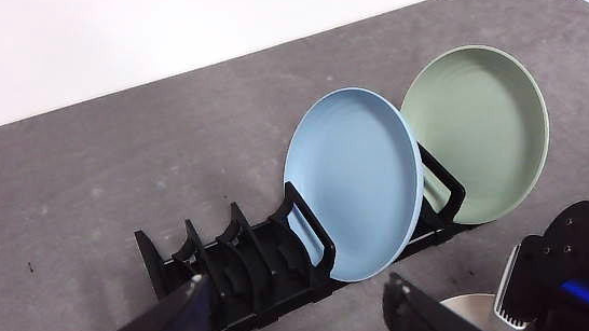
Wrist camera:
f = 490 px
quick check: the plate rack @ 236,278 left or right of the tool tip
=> Left
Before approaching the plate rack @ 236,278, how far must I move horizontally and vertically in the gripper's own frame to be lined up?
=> 2.6 inches to the left; 8.0 inches down
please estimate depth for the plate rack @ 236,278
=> Around 21.0 inches
